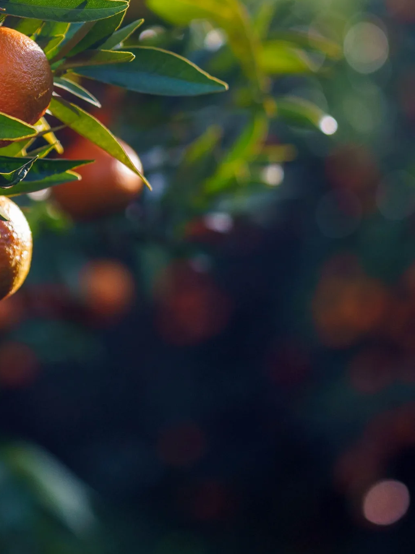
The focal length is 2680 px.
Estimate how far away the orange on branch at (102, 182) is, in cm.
154.5
